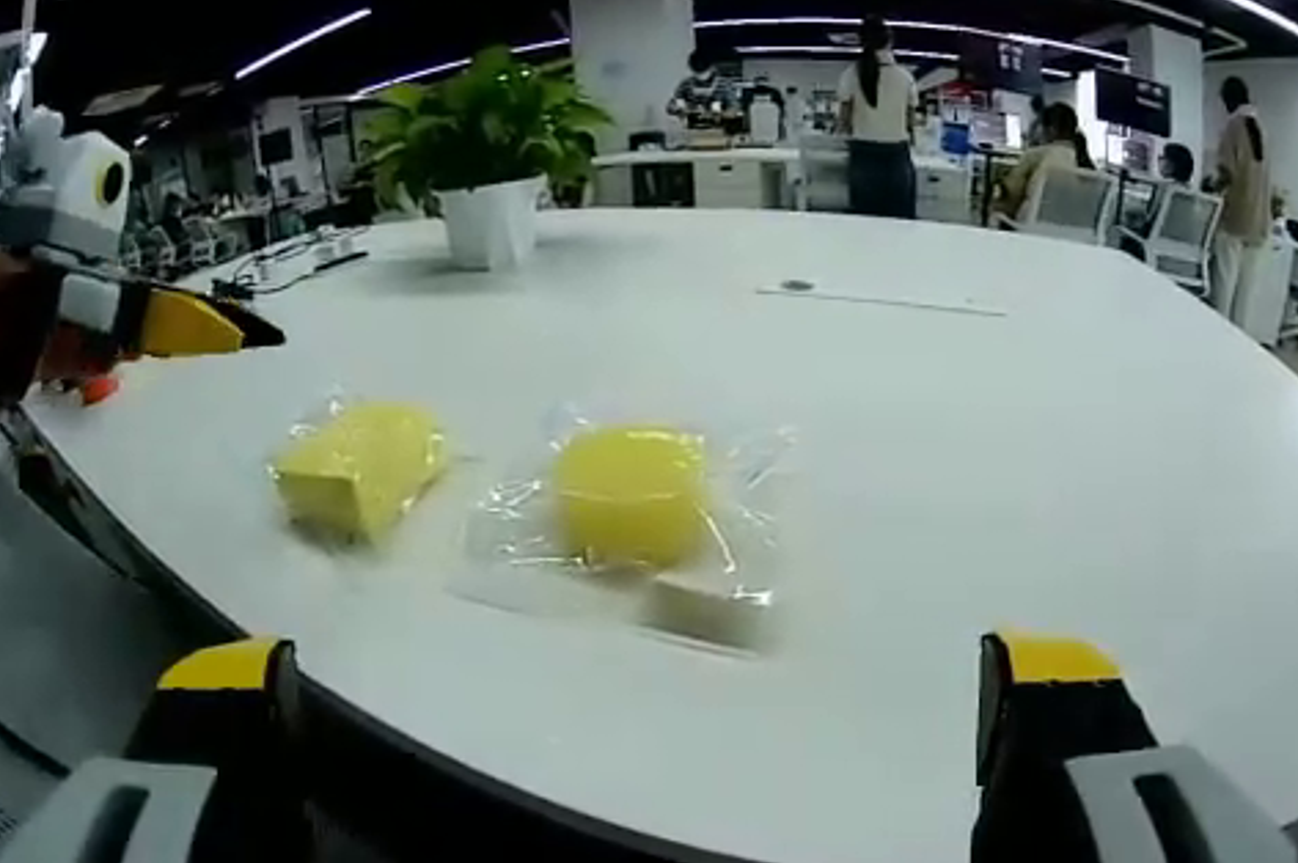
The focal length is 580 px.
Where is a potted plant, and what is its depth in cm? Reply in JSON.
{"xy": [474, 141], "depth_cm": 72.2}
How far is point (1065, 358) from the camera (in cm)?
43.6
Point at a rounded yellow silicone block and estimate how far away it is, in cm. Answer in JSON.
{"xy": [631, 490], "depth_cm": 25.6}
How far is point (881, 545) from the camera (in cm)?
26.3
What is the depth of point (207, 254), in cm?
465.7
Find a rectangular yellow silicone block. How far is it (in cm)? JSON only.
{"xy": [350, 476], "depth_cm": 27.2}
